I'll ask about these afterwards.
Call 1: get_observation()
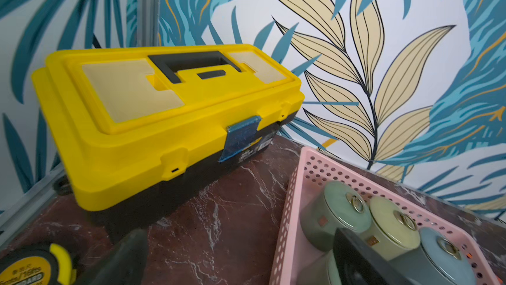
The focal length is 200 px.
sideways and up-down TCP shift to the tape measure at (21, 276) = 20.9 centimeters to the left; 11.6 centimeters down
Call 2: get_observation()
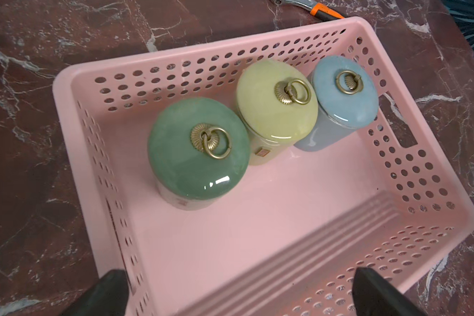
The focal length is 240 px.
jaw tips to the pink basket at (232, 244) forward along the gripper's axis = 11.7 centimeters
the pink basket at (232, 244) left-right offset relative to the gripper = 0.8 centimeters to the left
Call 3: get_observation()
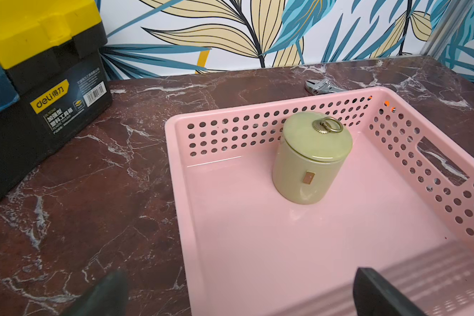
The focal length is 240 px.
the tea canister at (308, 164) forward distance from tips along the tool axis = 16.1 centimeters
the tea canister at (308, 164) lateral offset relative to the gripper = 7.5 centimeters to the right
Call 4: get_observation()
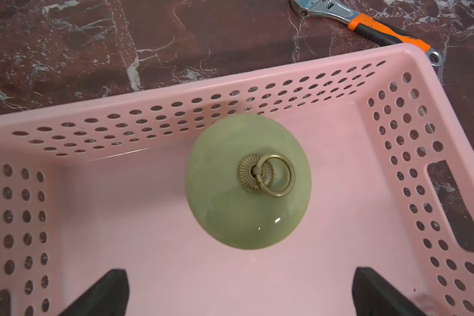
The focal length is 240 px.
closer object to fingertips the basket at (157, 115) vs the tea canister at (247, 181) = The tea canister
